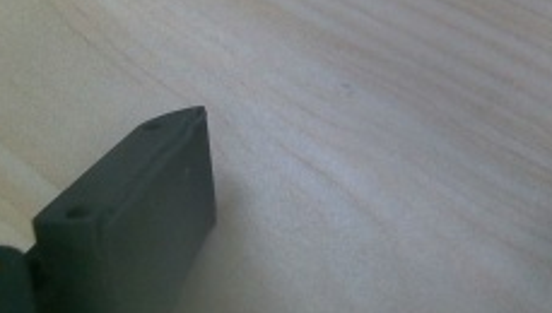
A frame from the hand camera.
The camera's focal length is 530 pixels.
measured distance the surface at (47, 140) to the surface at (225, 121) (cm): 3.8
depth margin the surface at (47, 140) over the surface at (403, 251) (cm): 2.2
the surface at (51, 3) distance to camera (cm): 13.6
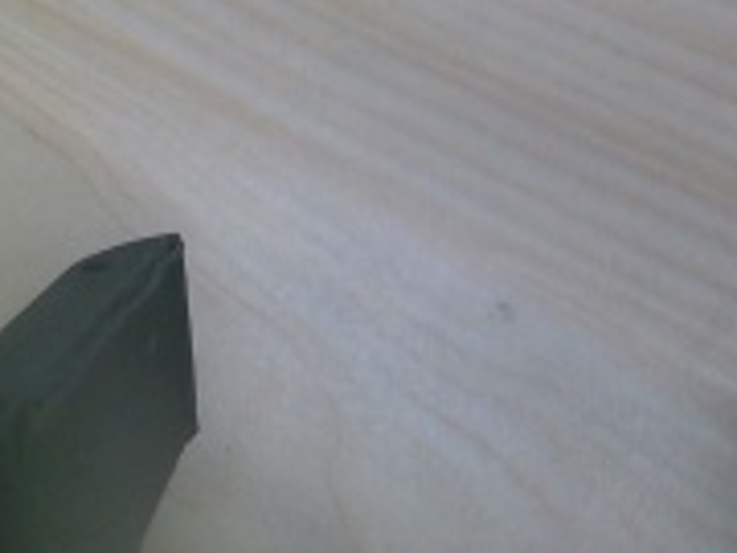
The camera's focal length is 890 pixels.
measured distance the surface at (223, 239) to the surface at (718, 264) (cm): 8.1
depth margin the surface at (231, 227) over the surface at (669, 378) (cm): 2.5
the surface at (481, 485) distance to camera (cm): 12.6
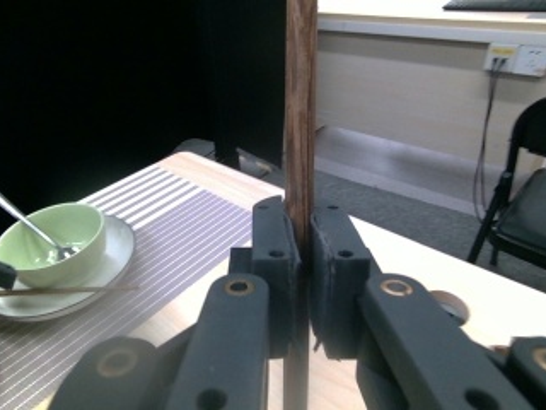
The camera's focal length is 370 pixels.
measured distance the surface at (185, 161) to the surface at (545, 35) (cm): 113.7
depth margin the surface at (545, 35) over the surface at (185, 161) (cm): 40.4
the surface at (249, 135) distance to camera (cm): 173.3
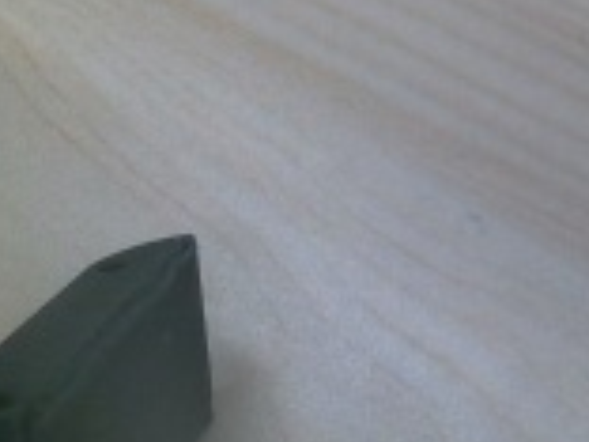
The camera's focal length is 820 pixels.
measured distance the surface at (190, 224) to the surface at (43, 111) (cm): 3.3
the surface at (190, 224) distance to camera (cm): 11.9
